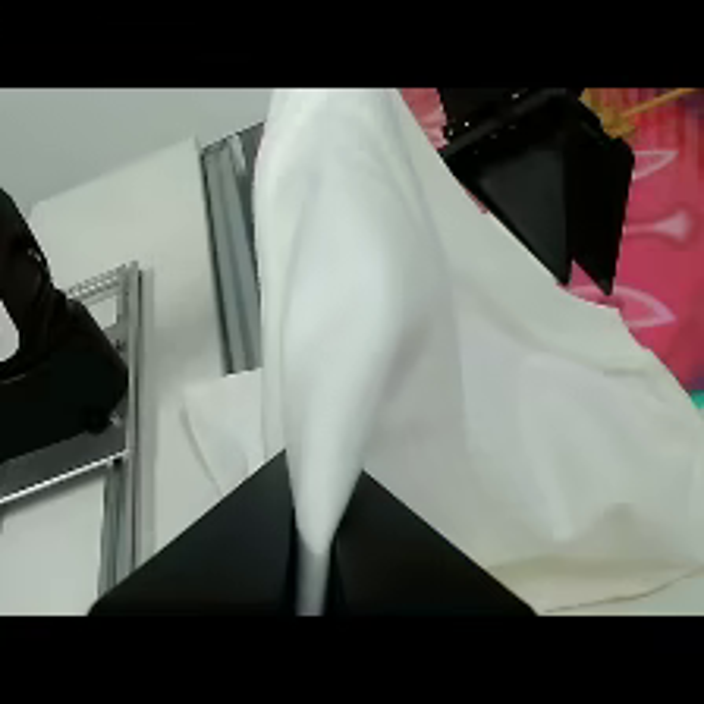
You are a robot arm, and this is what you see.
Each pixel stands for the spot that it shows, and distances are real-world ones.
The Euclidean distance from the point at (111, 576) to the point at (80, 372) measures 17.4 cm.
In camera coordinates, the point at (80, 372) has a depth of 58.1 cm.
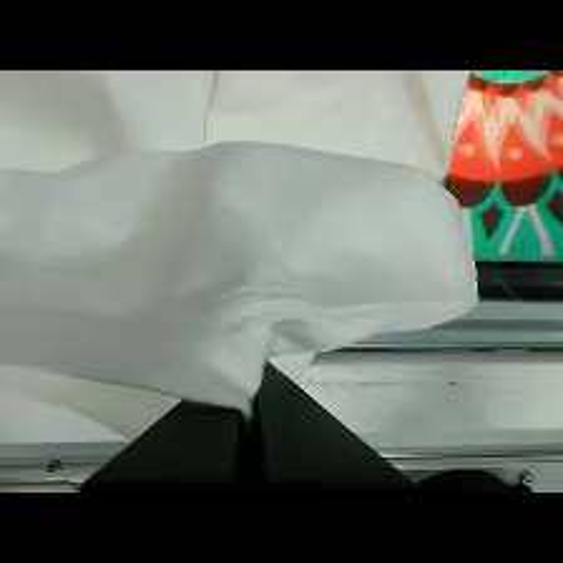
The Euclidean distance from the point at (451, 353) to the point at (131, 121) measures 25.7 cm.
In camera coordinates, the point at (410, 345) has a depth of 39.1 cm.
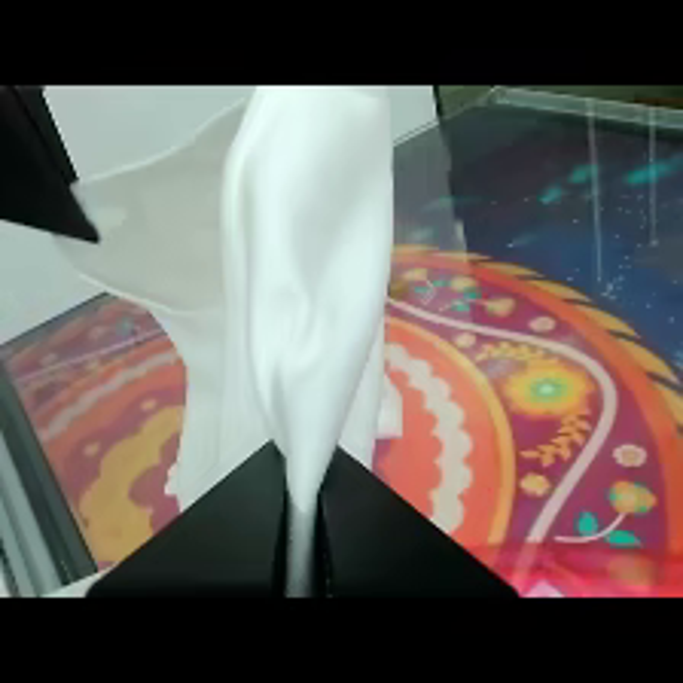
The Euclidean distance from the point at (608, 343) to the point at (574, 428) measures 12.8 cm.
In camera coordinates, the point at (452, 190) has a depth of 105.4 cm.
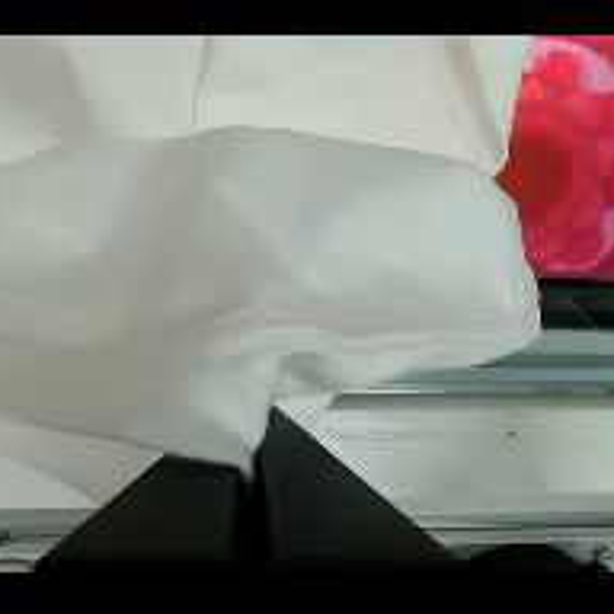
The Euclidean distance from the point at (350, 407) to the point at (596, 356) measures 13.3 cm.
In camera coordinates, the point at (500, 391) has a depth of 40.4 cm.
